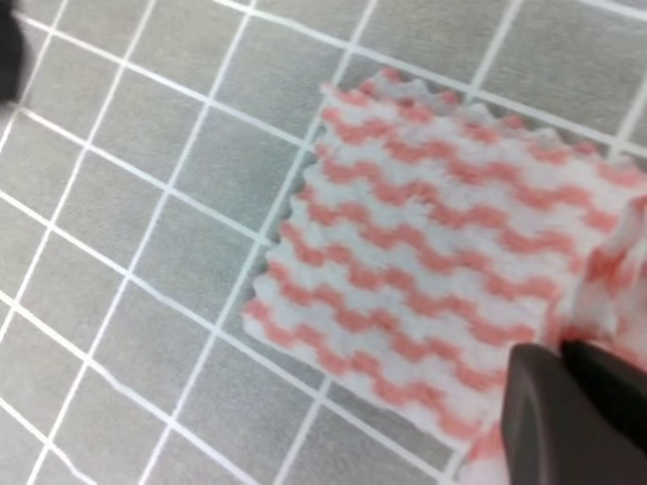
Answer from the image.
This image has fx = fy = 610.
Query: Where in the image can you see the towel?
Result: (446, 252)
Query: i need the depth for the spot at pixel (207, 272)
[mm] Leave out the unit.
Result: 236
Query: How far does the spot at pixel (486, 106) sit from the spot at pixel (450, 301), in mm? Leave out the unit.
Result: 65
